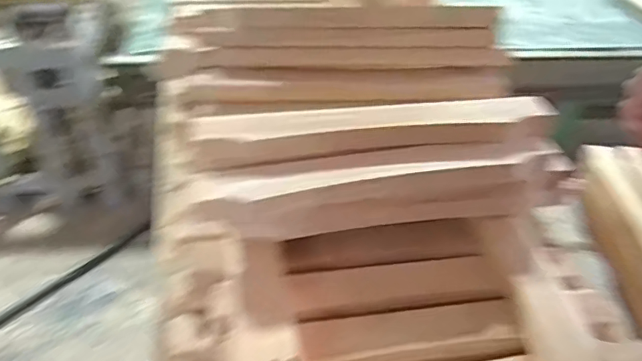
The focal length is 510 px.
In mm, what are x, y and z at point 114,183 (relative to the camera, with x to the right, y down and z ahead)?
(-824, 16, 2043)

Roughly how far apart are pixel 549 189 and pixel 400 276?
0.257 metres

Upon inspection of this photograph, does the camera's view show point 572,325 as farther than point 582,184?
No

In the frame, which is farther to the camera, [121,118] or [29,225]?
[121,118]

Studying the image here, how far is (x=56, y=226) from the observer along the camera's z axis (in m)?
2.009

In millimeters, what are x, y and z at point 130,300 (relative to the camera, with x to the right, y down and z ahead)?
(-680, 430, 1802)

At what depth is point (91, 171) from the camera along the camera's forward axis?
2.055 m

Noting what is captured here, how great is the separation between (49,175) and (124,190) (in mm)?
284

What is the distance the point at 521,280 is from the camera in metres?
0.632

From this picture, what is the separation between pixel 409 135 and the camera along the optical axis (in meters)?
0.690

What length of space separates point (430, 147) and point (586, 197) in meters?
0.668

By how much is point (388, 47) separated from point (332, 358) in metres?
0.510

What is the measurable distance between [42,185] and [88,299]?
52.9 centimetres

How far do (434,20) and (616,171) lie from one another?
0.611m

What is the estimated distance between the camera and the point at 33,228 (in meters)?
1.962

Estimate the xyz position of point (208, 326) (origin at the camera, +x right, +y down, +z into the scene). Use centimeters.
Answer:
(-14.8, 19.3, 66.3)

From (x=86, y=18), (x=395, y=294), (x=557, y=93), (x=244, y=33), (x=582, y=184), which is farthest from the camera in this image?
(x=557, y=93)

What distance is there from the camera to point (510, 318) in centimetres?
62.4

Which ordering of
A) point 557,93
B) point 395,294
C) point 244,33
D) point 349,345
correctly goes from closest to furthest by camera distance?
point 349,345 → point 395,294 → point 244,33 → point 557,93

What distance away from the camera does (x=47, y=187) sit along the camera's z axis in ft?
6.568

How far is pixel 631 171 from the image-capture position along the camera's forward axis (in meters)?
1.087

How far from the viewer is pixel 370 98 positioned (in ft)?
2.780

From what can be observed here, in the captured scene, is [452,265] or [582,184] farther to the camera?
[582,184]
